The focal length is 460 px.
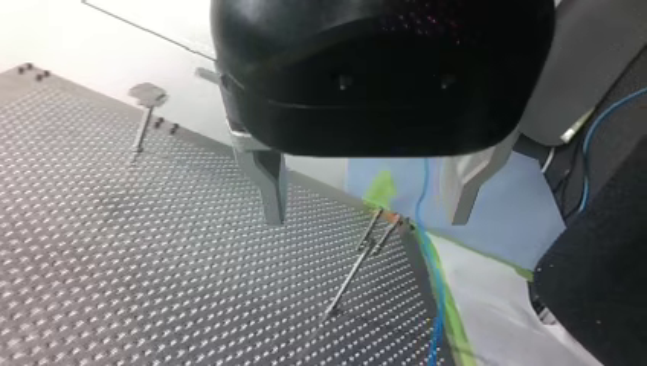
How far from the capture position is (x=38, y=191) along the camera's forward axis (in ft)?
1.890

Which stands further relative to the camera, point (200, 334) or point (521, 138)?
point (521, 138)

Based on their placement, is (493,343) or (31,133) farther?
(493,343)

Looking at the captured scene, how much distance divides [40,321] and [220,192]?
365 millimetres

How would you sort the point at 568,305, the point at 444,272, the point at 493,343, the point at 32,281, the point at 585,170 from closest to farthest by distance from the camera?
1. the point at 32,281
2. the point at 493,343
3. the point at 444,272
4. the point at 568,305
5. the point at 585,170

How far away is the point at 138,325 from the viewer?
18.67 inches

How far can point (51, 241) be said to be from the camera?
51.7cm

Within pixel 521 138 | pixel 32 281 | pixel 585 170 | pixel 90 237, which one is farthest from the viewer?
pixel 521 138

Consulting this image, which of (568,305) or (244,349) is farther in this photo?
(568,305)

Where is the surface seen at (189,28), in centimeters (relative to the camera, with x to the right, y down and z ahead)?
(-41.3, -50.5, 138.6)

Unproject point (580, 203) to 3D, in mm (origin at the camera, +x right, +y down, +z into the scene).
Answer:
(713, 17, 1319)

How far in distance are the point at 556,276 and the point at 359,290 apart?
0.546 metres

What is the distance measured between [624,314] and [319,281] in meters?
0.609

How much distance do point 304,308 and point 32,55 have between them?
3.700 ft

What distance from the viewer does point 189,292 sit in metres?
0.548

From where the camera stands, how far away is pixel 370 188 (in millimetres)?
1006

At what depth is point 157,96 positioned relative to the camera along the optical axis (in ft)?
2.237

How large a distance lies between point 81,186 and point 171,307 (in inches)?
9.06

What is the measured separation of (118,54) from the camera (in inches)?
49.32

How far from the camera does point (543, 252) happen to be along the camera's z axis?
1196mm

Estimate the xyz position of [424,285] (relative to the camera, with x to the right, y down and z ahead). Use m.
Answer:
(0.168, 0.155, 0.810)

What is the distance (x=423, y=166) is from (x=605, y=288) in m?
0.534

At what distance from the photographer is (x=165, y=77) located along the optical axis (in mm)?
1292
